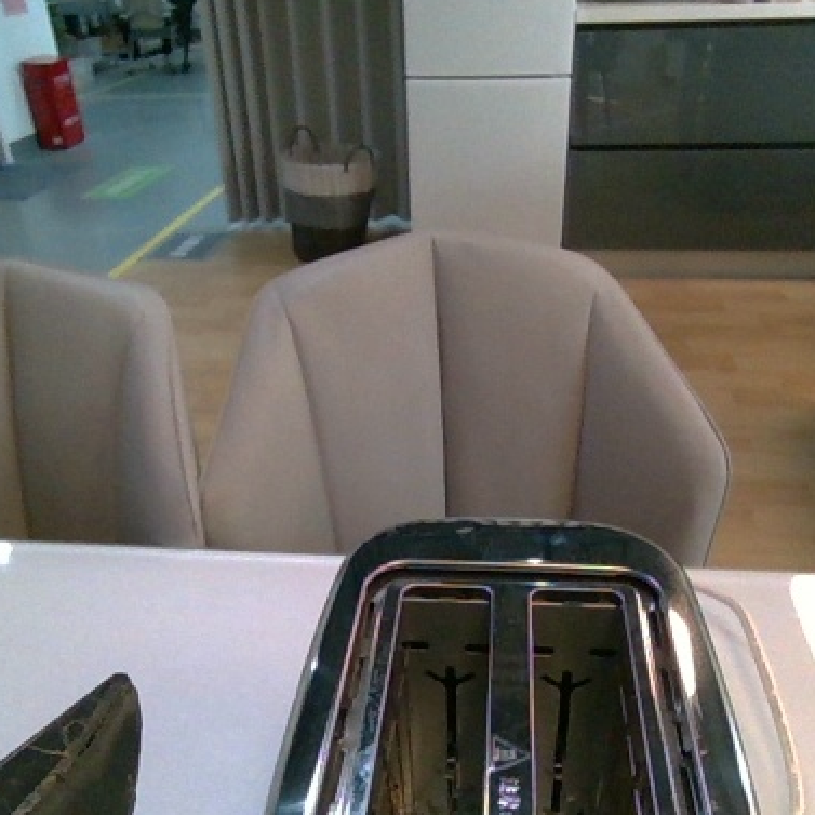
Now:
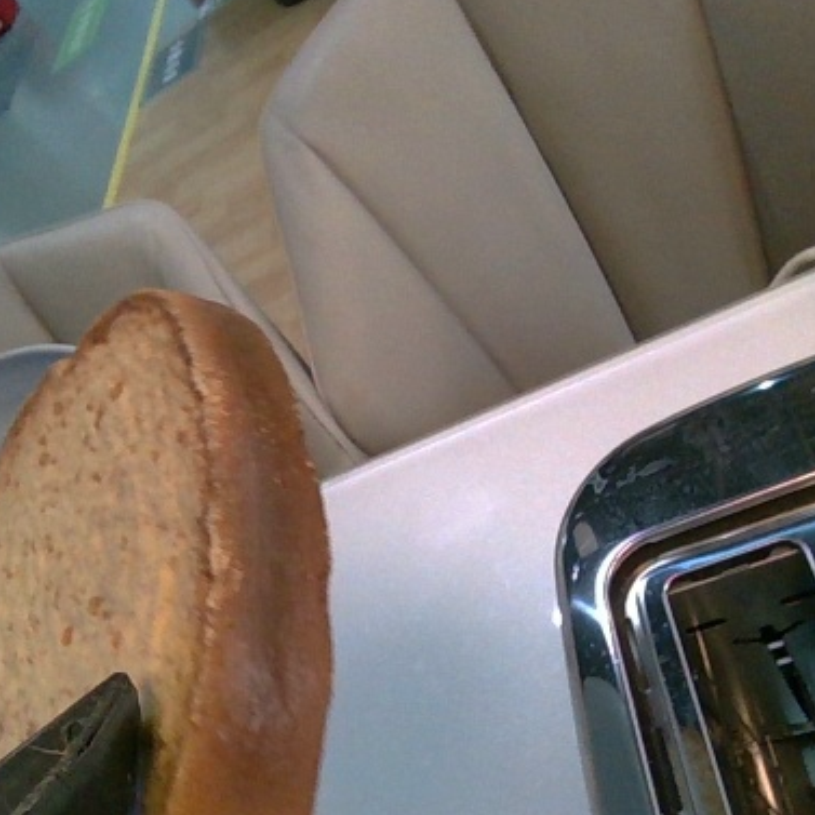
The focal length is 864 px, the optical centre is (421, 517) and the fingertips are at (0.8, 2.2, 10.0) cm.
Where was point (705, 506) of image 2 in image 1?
[448, 560]
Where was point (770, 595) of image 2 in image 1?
[460, 638]
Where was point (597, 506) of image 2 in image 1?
[385, 541]
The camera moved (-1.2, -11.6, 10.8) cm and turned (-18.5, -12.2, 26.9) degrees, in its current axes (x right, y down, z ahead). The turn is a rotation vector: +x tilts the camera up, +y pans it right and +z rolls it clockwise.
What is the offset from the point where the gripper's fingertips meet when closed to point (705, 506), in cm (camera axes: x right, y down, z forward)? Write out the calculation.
Same point in image 1: (448, 560)
Lens distortion: small
With the camera's turn undone = (448, 560) rotated by (18.5, 12.2, -26.9) degrees = (586, 218)
Disparity in y = 218 - 506 = -288 px
Pixels from centre = 218 - 517 = -299 px
Depth = (focal length × move down - pixels from centre × move ahead) / disparity = (864 × (-11.6) - (-299) × 10.8) / (-288) = (-10022.4 - (-3229.2)) / (-288) = -6793.2 / (-288) = 23.6 cm
Right of the camera = (x - centre x) × depth / focal length = (705 - 421) × 23.6 / 864 = 7.8 cm
Down from the camera = (y - centre y) × depth / focal length = (506 - 517) × 23.6 / 864 = -0.3 cm
Offset = (right, down, depth) - fingertips = (7.8, -0.3, 23.6) - (0.8, 2.2, 10.0) = (7.0, -2.5, 13.6) cm
Would closing now pinch that exact spot? no
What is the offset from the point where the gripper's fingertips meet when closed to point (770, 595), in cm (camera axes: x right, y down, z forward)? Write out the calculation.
Same point in image 1: (460, 638)
Lens distortion: small
With the camera's turn undone = (460, 638) rotated by (18.5, 12.2, -26.9) degrees = (632, 288)
Disparity in y = 288 - 595 = -307 px
Pixels from centre = 288 - 517 = -229 px
Depth = (focal length × move down - pixels from centre × move ahead) / disparity = (864 × (-11.6) - (-229) × 10.8) / (-307) = (-10022.4 - (-2473.2)) / (-307) = -7549.2 / (-307) = 24.6 cm
Right of the camera = (x - centre x) × depth / focal length = (770 - 421) × 24.6 / 864 = 9.9 cm
Down from the camera = (y - centre y) × depth / focal length = (595 - 517) × 24.6 / 864 = 2.2 cm
Offset = (right, down, depth) - fingertips = (9.9, 2.2, 24.6) - (0.8, 2.2, 10.0) = (9.1, 0.0, 14.6) cm
Would closing now pinch that exact spot? no
